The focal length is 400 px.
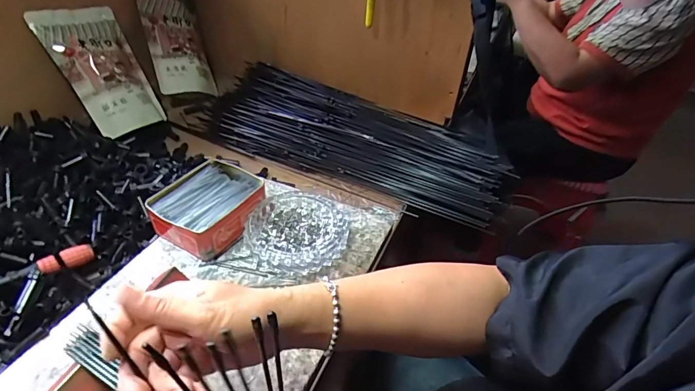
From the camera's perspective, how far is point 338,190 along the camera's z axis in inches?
24.91

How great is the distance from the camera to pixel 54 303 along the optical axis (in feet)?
1.42

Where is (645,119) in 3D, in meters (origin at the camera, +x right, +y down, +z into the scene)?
(0.794, -0.203, 1.068)

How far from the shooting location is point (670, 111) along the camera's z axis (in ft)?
3.51

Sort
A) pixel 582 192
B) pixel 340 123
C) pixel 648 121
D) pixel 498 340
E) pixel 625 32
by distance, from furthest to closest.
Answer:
pixel 582 192
pixel 648 121
pixel 625 32
pixel 340 123
pixel 498 340

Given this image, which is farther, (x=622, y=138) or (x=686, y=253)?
(x=622, y=138)

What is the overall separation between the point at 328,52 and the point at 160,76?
358 mm

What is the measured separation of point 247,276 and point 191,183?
0.512 ft

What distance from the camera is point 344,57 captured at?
905 millimetres

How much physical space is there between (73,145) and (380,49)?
60.0 centimetres

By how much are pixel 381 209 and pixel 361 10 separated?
364mm

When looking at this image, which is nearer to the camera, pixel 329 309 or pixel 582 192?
pixel 329 309

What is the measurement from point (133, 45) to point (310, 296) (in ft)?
2.23

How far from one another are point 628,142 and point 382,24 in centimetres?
81.2

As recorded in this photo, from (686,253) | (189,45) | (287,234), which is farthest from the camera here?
(189,45)

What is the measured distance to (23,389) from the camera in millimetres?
363

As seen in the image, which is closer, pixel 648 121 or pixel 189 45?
pixel 189 45

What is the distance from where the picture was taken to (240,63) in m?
0.91

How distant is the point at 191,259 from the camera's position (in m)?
0.49

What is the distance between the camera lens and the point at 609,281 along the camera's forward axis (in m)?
0.28

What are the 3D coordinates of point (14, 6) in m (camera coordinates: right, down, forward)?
(-0.517, -0.294, 0.623)

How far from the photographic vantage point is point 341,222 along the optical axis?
1.679ft

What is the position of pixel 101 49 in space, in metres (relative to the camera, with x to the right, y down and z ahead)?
(-0.411, -0.244, 0.670)
